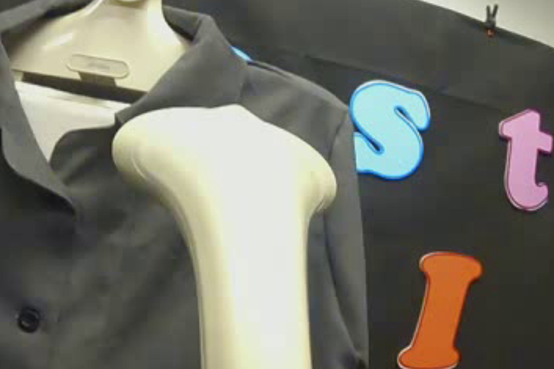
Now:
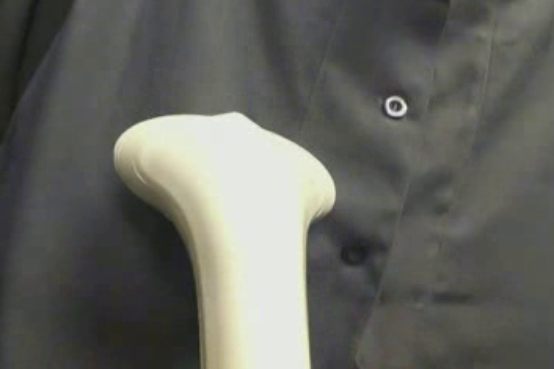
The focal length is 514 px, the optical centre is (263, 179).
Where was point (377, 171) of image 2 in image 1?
out of view
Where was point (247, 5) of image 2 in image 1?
out of view
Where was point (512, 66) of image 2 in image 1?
[147, 268]
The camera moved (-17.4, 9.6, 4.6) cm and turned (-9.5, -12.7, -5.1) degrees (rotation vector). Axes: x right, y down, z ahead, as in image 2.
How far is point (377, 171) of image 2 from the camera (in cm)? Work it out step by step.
Match in image 1: out of view, so can't triangulate
Depth ~ 30.0 cm
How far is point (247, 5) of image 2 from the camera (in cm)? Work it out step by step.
Match in image 1: out of view, so can't triangulate
Depth ~ 31.5 cm
